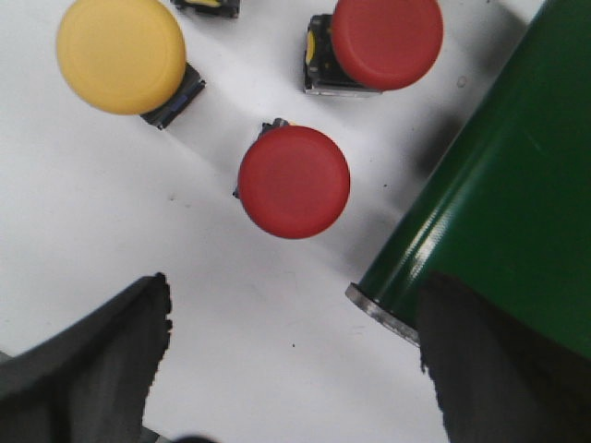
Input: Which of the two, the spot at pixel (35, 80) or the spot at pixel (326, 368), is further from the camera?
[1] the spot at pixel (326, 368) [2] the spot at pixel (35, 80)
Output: [1] the spot at pixel (326, 368)
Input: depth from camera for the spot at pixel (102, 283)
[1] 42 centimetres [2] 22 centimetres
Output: [2] 22 centimetres
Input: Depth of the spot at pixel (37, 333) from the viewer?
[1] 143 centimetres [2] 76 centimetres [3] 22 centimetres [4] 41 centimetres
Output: [3] 22 centimetres
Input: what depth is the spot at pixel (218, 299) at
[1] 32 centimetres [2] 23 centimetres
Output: [2] 23 centimetres
